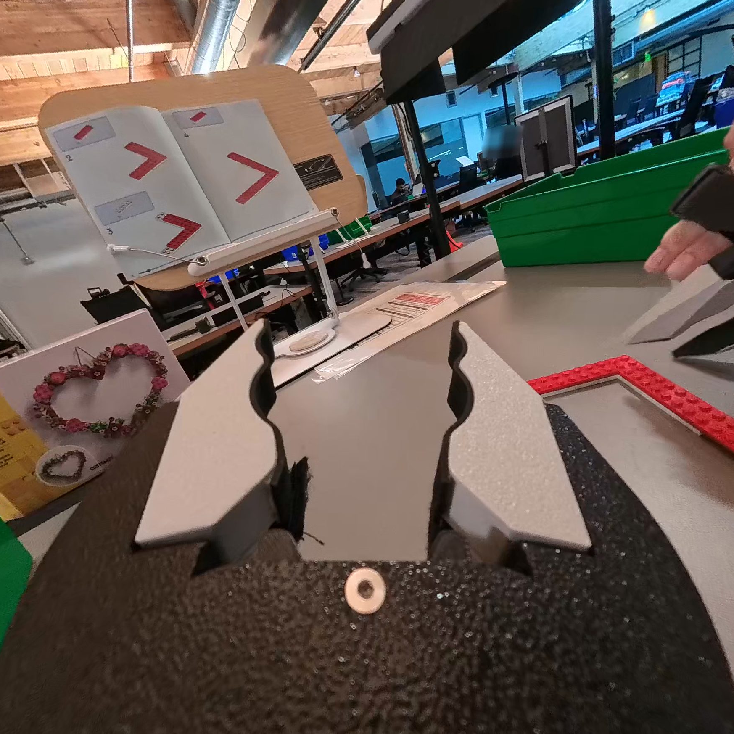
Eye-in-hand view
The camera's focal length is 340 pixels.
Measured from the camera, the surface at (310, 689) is 1.7 in away.
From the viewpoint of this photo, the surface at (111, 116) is 13.8 in away.
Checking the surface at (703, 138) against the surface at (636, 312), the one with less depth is the surface at (636, 312).
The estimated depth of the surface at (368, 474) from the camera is 9.4 in.
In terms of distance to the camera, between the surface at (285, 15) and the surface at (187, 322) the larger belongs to the surface at (285, 15).
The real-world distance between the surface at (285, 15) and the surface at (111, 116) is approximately 160.8 in.
